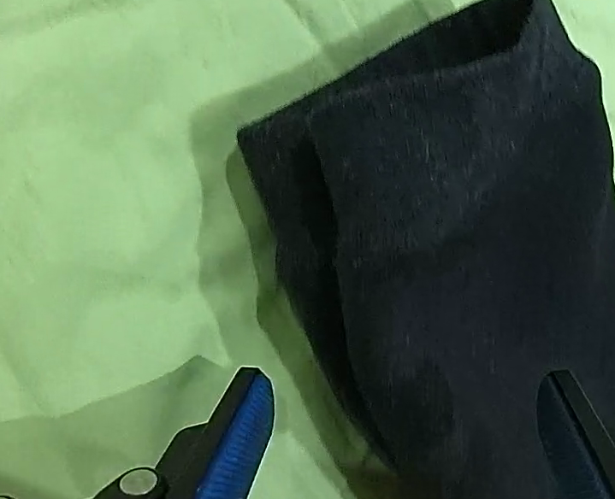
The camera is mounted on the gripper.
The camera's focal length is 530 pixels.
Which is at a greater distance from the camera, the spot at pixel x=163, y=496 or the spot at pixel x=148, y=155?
the spot at pixel x=148, y=155
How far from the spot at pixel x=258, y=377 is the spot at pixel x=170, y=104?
7.4 cm
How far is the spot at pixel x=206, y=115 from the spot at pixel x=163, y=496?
9.9 cm
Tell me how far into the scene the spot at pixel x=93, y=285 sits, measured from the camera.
12.5 cm
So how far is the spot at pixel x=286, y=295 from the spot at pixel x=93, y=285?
5.2 cm
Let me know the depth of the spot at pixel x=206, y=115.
14.0 cm
